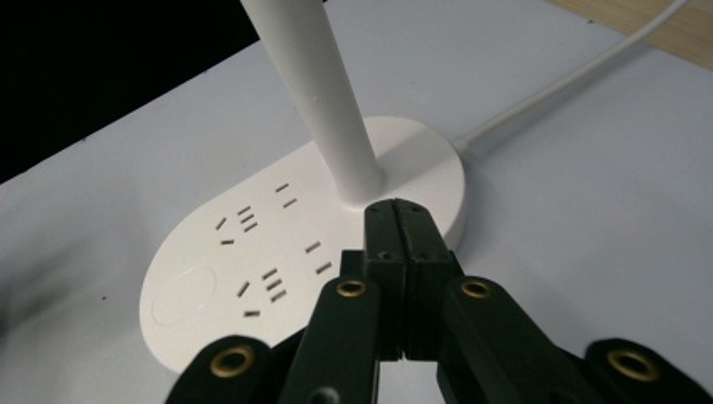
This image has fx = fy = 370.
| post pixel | [325, 101] |
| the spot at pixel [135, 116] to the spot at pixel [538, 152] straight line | 13.5 in. |
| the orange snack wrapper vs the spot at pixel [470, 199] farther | Orange snack wrapper not visible. |
